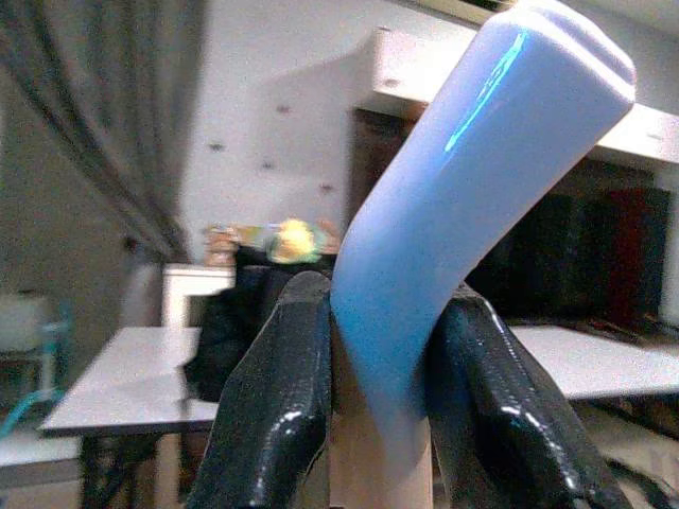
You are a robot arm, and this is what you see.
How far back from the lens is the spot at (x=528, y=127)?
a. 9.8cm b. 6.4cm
b.
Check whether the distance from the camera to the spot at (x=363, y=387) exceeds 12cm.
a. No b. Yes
a.
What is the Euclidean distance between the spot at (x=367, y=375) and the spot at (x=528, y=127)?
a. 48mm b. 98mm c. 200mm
a.
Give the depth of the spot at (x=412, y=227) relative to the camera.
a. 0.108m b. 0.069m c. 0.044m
b.
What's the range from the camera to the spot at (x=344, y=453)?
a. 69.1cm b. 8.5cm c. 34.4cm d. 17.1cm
b.
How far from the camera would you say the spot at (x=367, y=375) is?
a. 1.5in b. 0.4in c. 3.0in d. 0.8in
c.
